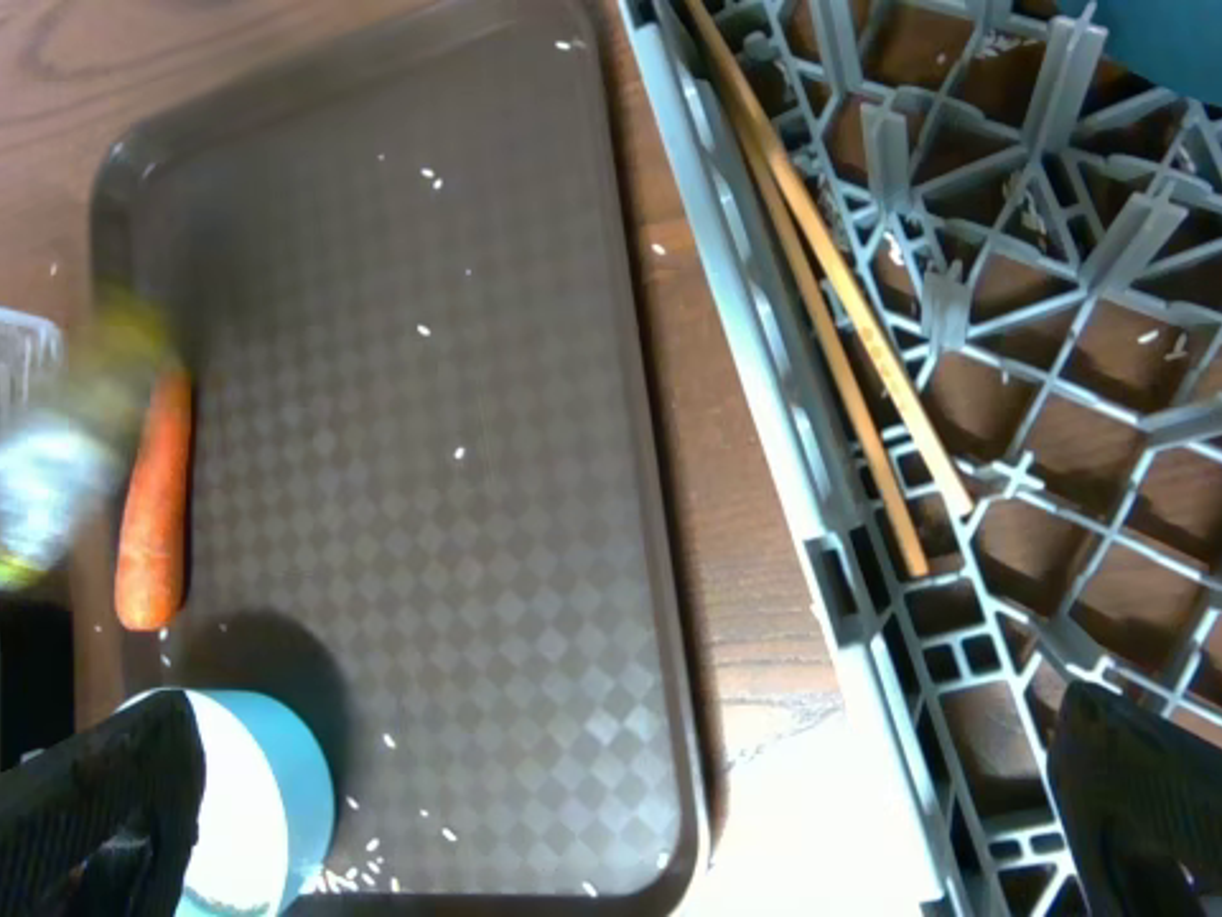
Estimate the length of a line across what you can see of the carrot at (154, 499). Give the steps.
Real span ≈ 12.8 cm
Opposite edges: (145, 631), (164, 374)
Span in pixels = √((164 - 145)² + (631 - 374)²) = 258 px
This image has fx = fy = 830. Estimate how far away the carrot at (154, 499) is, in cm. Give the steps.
Depth = focal length · real span / span in pixels = 830 · 12.8 / 258 = 41.2 cm
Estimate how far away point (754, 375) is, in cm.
22.8
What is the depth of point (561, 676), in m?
0.347
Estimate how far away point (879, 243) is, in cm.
30.1
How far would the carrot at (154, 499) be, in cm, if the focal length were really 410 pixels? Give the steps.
Depth = focal length · real span / span in pixels = 410 · 12.8 / 258 = 20.3 cm
